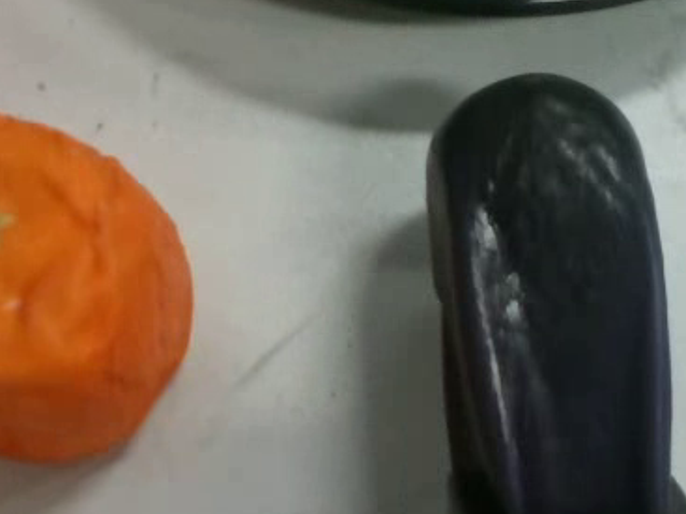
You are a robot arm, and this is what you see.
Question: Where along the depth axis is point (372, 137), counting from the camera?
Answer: 25.1 centimeters

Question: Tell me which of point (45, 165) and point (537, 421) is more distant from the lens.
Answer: point (45, 165)

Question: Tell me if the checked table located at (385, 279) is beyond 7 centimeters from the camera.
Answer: not found

